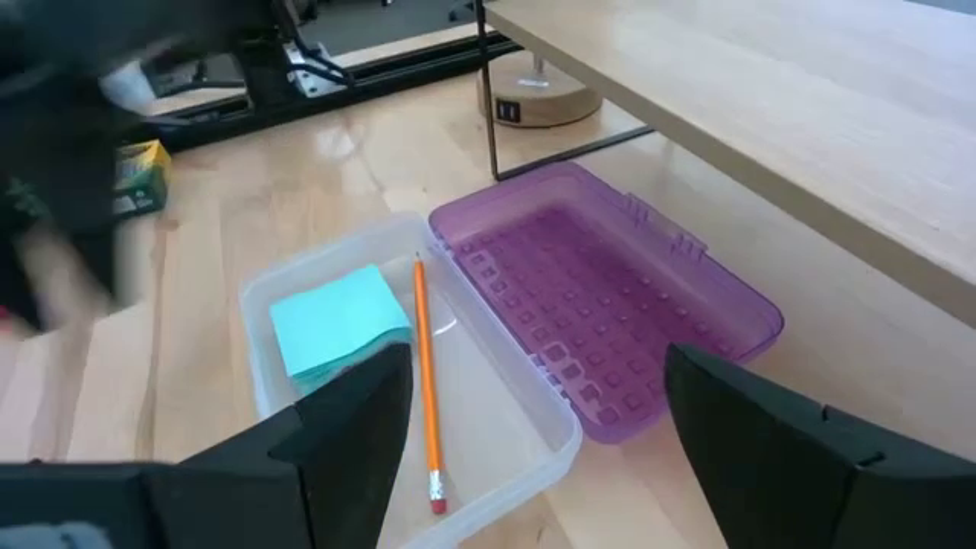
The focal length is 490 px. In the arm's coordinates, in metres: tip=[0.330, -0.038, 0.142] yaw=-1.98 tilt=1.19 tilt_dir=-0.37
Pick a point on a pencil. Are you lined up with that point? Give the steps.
Pencil: pixel (424, 380)
Spot straight below the gripper: below the picture
Gap right in the picture: about -0.065 m
Gap up in the picture: about 0.102 m
Picture right, in the arm's axes = (cos(yaw), sin(yaw)) = (cos(-1.98), sin(-1.98)) = (-0.398, -0.917)
Picture up, in the arm's axes = (-sin(yaw), cos(yaw)) = (0.917, -0.398)
Move = gap right * picture right + gap up * picture up = -0.065 * (-0.398, -0.917) + 0.102 * (0.917, -0.398) = (0.119, 0.019) m
Target = tip + move = (0.330, -0.038) + (0.119, 0.019) = (0.449, -0.019) m
Distance to move = sqrt(0.119^2 + 0.019^2) = 0.121 m
Lined up (within 0.02 m)? 0.121 >= 0.02, so no
